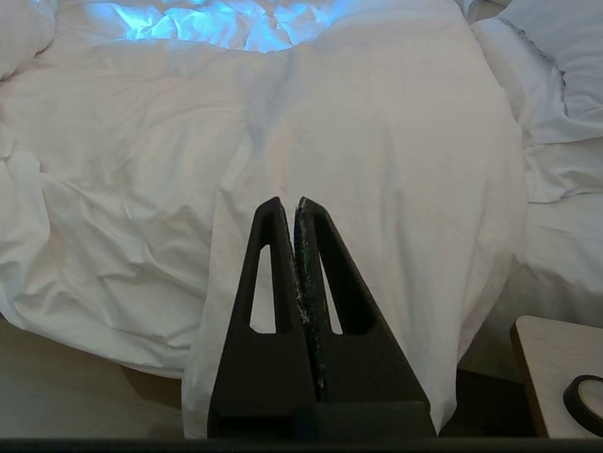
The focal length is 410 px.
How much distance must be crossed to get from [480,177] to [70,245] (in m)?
0.54

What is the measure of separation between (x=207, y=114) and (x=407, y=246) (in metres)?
0.37

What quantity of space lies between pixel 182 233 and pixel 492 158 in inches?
16.05

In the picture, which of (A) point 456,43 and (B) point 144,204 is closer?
(B) point 144,204

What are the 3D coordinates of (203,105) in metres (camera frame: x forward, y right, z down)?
(0.643, -0.158, -0.196)

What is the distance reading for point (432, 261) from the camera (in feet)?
1.53

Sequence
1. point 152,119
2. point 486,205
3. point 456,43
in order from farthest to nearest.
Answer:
1. point 456,43
2. point 152,119
3. point 486,205

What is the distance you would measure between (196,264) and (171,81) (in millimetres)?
396

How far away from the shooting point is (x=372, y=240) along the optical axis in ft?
1.55

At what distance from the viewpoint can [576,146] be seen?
0.58 meters

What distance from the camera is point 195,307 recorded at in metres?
0.55

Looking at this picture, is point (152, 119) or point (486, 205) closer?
point (486, 205)

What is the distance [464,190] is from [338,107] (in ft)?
0.65

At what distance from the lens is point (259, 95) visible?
2.269ft

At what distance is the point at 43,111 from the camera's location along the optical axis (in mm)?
620

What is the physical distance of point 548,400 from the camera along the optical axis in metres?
0.44

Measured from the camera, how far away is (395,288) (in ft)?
1.53

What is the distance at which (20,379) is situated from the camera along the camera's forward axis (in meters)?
0.88

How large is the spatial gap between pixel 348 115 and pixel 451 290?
256mm

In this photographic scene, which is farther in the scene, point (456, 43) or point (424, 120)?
point (456, 43)

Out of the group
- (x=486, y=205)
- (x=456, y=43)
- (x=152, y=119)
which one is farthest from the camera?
(x=456, y=43)

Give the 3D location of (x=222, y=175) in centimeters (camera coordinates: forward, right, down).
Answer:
(50.2, -9.9, -6.4)

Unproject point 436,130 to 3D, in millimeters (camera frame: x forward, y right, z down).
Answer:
(540, 174, -124)
